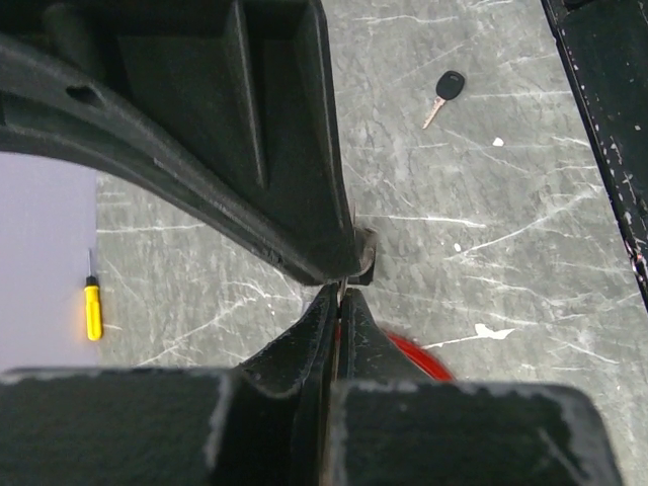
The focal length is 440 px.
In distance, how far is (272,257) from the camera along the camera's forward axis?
0.14 meters

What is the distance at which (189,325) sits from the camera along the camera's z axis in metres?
0.59

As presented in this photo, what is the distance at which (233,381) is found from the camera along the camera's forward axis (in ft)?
0.12

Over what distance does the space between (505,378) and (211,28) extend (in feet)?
1.16

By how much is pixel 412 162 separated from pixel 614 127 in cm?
18.3

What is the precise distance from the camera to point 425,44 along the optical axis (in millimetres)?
463

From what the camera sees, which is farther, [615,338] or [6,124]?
[615,338]

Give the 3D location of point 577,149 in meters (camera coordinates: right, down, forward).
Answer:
(0.221, -0.082, 0.361)

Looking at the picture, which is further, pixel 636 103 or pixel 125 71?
pixel 636 103

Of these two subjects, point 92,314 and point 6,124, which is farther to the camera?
point 92,314

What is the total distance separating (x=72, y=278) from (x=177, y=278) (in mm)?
198

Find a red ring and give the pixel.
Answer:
[418, 354]

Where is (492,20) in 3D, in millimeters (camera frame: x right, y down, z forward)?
(170, -223, 424)

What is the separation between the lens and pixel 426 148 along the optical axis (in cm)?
44.2

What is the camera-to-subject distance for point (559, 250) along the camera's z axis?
0.36 m

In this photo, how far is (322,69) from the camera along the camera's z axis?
126mm

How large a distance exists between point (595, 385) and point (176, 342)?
49.2cm

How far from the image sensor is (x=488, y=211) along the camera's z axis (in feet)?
1.30

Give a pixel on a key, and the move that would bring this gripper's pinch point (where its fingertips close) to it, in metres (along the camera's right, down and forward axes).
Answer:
(449, 86), offset (0.120, -0.178, 0.286)
